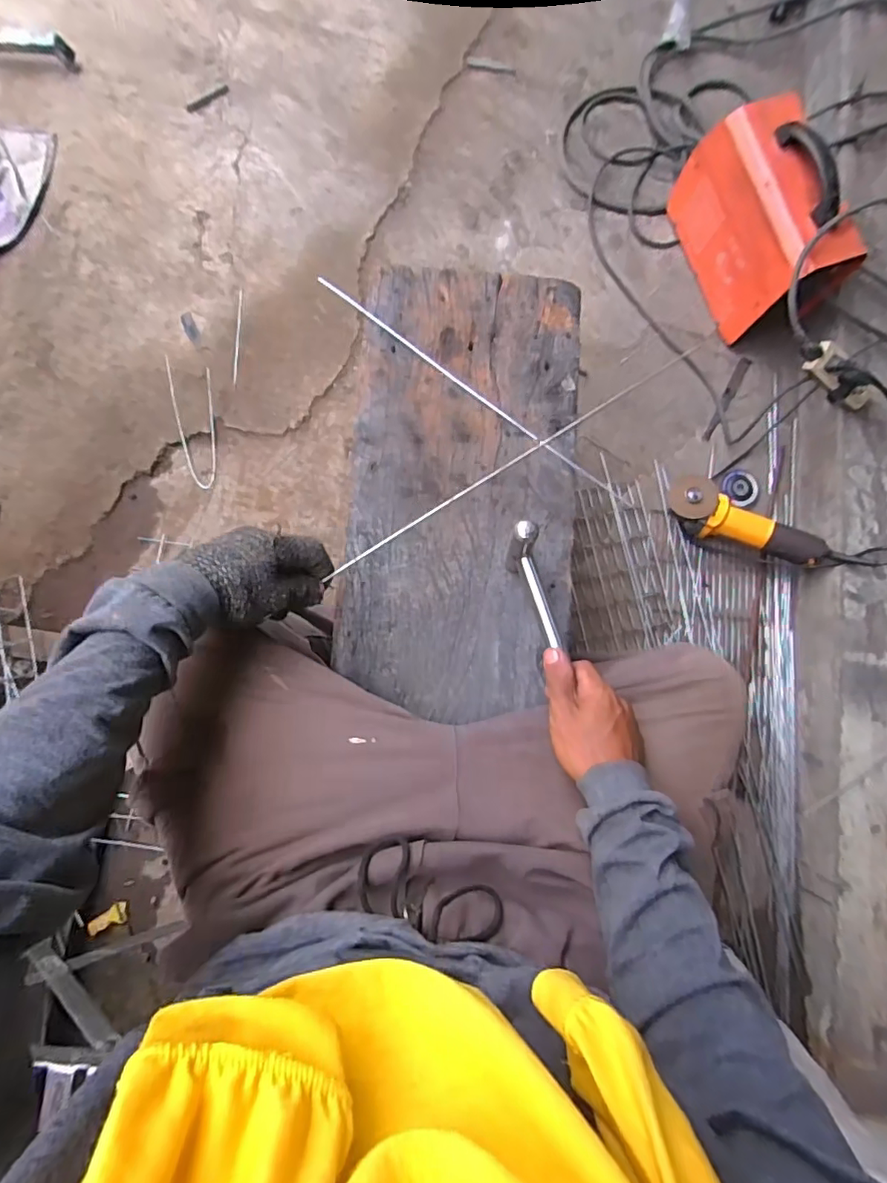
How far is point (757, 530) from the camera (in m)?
0.923
